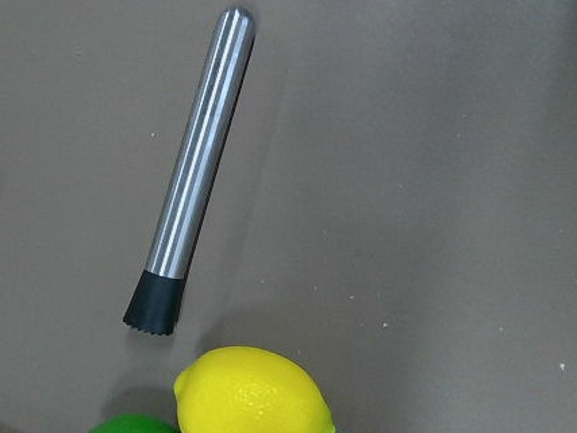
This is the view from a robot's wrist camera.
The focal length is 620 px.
Along the camera's viewing axis, the surface at (342, 318) is 38.1 cm out.
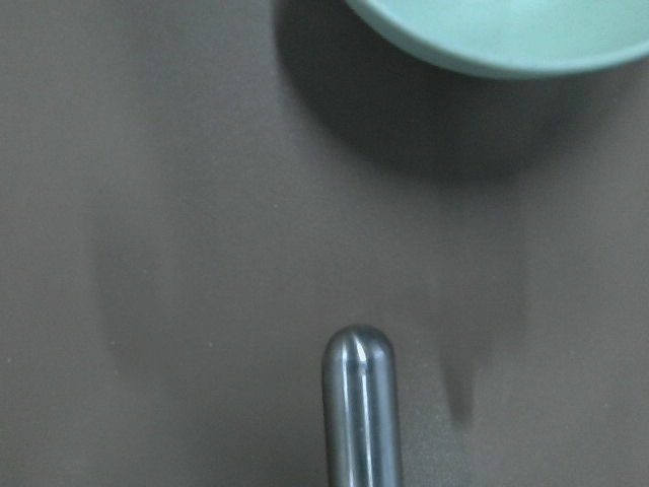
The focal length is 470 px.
Along the camera's viewing axis, the surface at (118, 298) is 17.3 cm out.
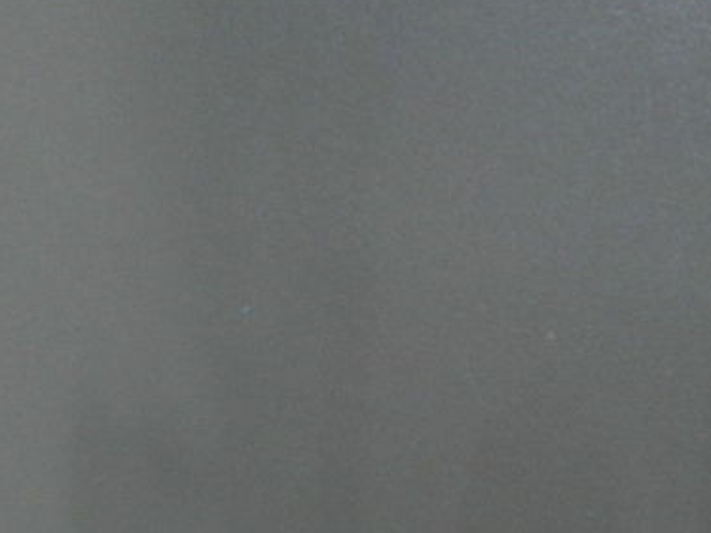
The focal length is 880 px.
Along the camera's viewing axis, the surface at (651, 395) is 15.5 cm out.
